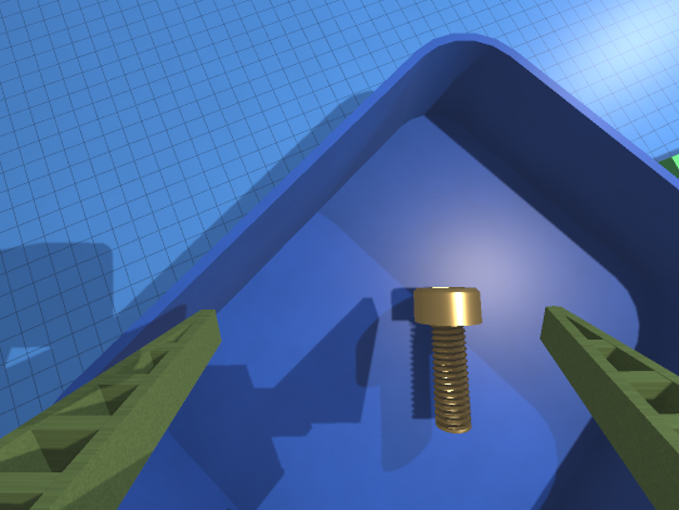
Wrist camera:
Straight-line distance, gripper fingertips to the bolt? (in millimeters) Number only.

89

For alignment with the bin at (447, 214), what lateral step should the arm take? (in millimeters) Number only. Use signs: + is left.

-48

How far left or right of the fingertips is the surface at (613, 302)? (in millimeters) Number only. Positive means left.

-156

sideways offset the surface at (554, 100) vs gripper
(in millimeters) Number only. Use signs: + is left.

-88

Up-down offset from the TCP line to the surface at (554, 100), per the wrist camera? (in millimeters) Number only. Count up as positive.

71

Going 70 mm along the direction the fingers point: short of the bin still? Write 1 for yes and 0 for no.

1

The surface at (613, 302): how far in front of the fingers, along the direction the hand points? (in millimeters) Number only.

95

